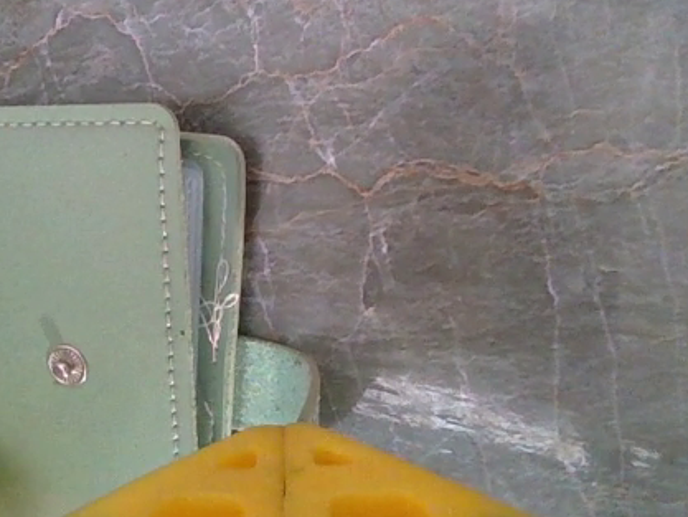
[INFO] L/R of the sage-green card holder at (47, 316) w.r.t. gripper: left
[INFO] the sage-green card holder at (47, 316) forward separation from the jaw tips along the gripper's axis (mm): 38
